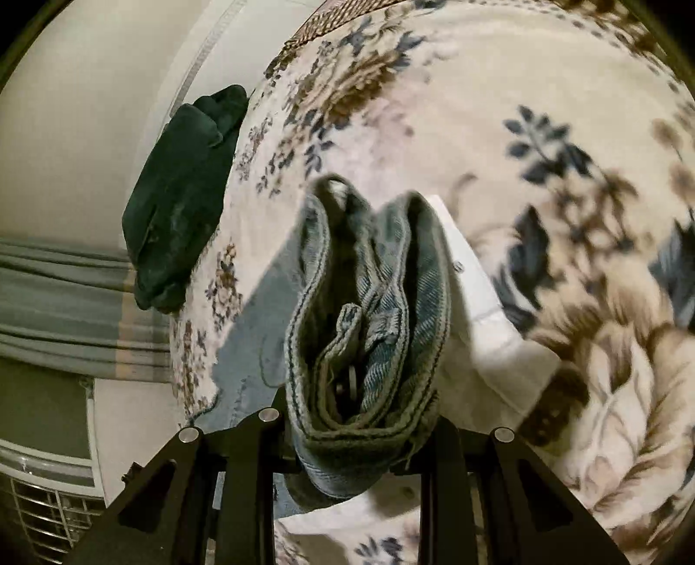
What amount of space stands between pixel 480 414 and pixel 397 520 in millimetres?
144

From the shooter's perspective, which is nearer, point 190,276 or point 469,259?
point 469,259

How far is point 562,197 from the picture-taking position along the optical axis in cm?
12.5

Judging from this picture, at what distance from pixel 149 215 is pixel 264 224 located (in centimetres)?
82.2

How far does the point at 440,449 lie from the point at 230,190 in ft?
2.727

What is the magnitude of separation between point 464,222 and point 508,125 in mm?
95

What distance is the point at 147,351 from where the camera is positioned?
127.2 cm

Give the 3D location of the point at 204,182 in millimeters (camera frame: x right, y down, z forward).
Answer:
(-478, -385, 766)

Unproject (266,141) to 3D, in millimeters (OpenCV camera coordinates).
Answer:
(-198, -385, 572)

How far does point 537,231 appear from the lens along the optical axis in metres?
0.141

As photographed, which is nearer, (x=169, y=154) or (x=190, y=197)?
(x=190, y=197)

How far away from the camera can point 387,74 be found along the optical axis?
264mm

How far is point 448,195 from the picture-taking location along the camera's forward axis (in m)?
0.196

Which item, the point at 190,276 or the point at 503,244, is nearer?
the point at 503,244

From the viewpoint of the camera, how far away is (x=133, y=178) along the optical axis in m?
1.144

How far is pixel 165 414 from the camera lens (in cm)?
122.7

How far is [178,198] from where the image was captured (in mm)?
792
